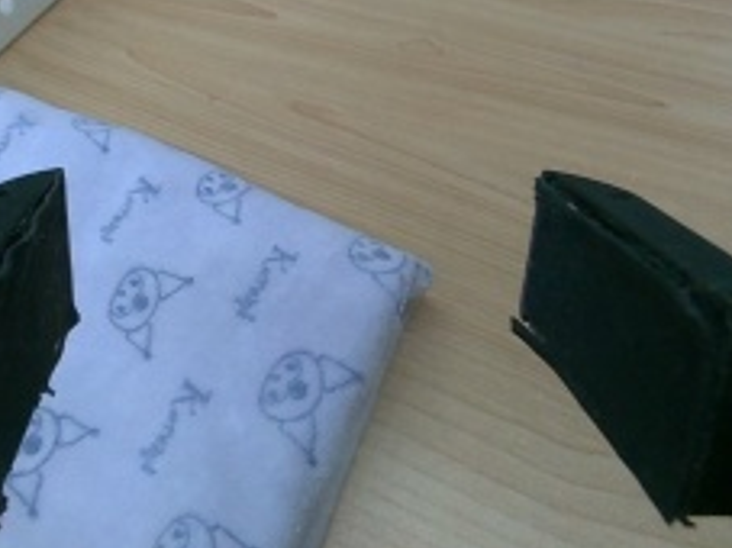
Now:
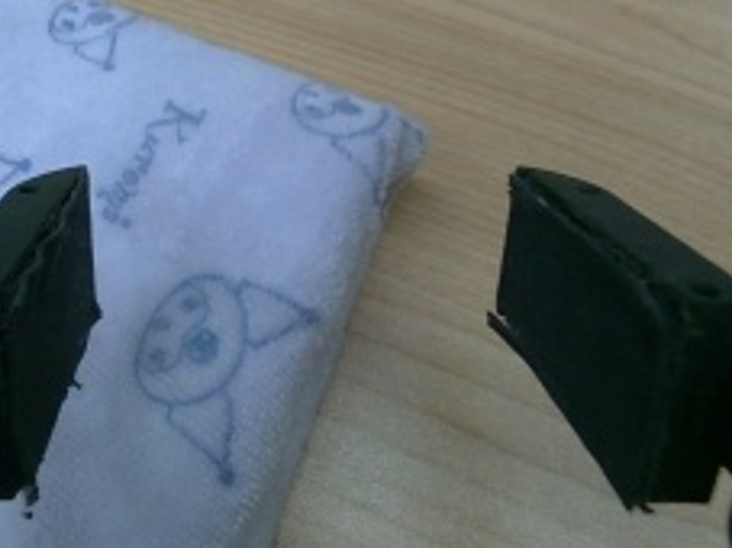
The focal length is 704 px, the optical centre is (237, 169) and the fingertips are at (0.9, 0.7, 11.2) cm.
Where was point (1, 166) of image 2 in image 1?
[175, 280]
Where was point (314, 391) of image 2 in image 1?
[359, 425]
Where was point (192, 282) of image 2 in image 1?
[292, 354]
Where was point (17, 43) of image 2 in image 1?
[179, 202]
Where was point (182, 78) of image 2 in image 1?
[282, 231]
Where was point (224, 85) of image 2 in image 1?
[308, 236]
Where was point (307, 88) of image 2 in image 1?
[359, 240]
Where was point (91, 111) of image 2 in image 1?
[228, 249]
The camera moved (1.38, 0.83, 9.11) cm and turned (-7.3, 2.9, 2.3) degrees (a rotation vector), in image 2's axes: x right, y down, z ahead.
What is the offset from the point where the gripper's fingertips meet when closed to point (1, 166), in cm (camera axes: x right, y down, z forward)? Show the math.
In image 1: (175, 280)
Lens distortion: small
Without the rotation = (175, 280) rotated by (7.3, -2.9, -2.3) degrees = (143, 193)
Disparity in x = 143 - 1 = 142 px
Pixels from centre = 143 - 237 = -94 px
Depth = (focal length * move right - pixels from centre * move ahead) / disparity = (704 * 1.38 - (-94) * 9.11) / 142 = (971.52 - (-856.34)) / 142 = 1827.86 / 142 = 12.9 cm
Right of the camera = (x - centre x) * depth / focal length = (1 - 237) * 12.9 / 704 = -4.3 cm
Down from the camera = (y - centre y) * depth / focal length = (166 - 169) * 12.9 / 704 = -0.1 cm
From the fingertips = (right, down, depth) - fingertips = (-4.3, -0.1, 12.9) - (0.9, 0.7, 11.2) = (-5.2, -0.8, 1.7) cm
Between the fingers? no
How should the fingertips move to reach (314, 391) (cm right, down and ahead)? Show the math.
In image 1: (359, 425)
Lens distortion: small
Without the rotation = (359, 425) rotated by (7.3, -2.9, -2.3) degrees = (327, 322)
Disparity in y = 322 - 391 = -69 px
Pixels from centre = 322 - 169 = 153 px
Depth = (focal length * move down - pixels from centre * move ahead) / disparity = (704 * 0.83 - 153 * 9.11) / (-69) = (584.32 - 1393.83) / (-69) = -809.51 / (-69) = 11.7 cm
Right of the camera = (x - centre x) * depth / focal length = (314 - 237) * 11.7 / 704 = 1.3 cm
Down from the camera = (y - centre y) * depth / focal length = (391 - 169) * 11.7 / 704 = 3.7 cm
From the fingertips = (right, down, depth) - fingertips = (1.3, 3.7, 11.7) - (0.9, 0.7, 11.2) = (0.4, 3.0, 0.5) cm
Between the fingers? no
